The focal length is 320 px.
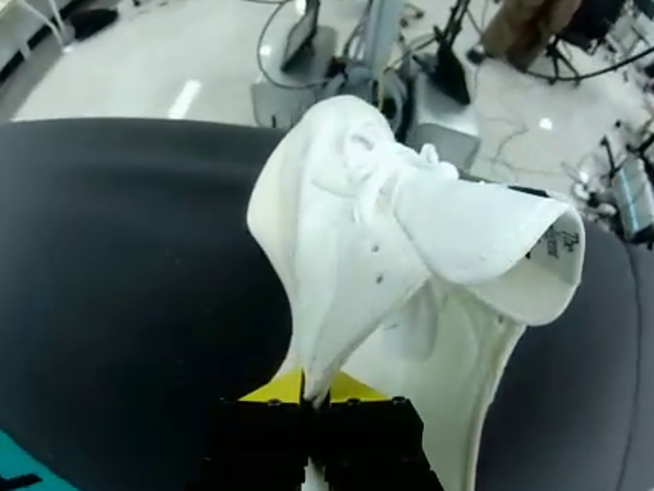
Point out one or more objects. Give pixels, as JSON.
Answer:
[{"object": "shoe", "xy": [394, 231]}]

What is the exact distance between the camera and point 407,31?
166.5 cm

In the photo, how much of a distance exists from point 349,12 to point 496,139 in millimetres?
1275

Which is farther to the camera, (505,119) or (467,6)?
(505,119)

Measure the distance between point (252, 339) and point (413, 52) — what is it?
1201 millimetres

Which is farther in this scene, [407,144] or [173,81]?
[173,81]

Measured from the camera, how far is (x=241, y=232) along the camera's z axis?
0.266m

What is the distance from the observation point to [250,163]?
29.4cm

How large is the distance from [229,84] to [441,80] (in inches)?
39.05

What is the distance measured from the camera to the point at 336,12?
67.49 inches

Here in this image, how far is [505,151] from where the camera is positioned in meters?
1.328

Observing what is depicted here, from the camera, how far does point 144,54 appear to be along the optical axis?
1487 mm

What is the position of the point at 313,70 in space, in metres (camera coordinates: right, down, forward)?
(-0.042, -0.572, 0.945)

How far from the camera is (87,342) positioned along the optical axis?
21.7 centimetres

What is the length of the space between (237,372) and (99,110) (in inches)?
69.73

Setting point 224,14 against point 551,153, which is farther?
point 224,14

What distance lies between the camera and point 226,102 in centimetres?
133.6

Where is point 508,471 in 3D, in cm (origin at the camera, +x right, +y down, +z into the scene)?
(16.5, 20.3, 20.2)
